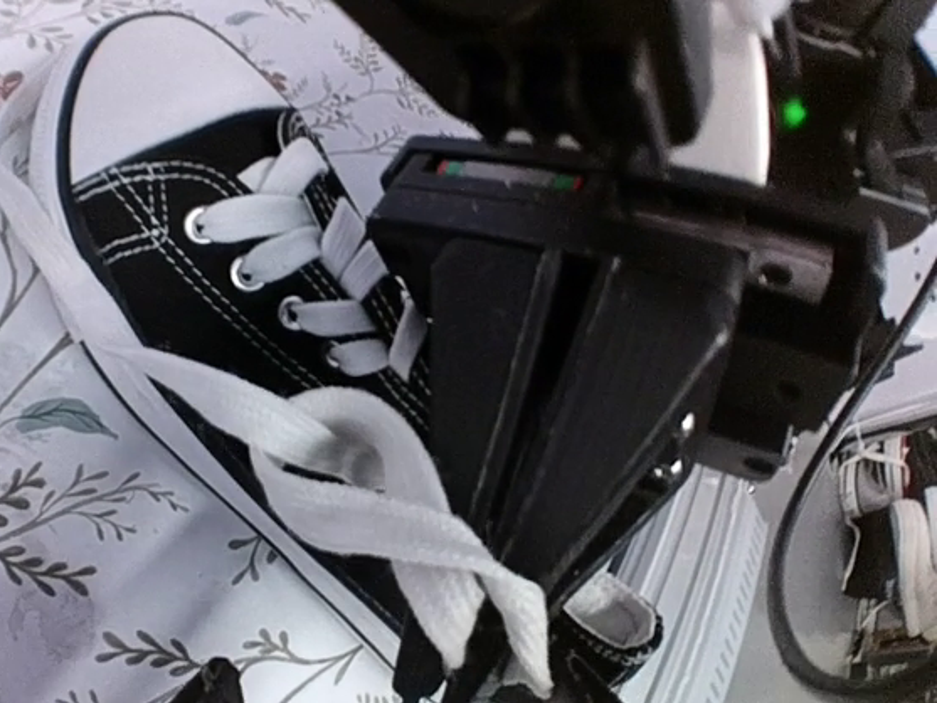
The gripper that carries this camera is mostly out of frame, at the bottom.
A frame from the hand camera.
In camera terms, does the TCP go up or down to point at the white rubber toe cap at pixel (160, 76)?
up
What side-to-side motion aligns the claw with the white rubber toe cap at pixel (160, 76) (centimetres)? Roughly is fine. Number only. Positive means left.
+6
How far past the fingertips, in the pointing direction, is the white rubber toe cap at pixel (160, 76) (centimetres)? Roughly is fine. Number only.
9
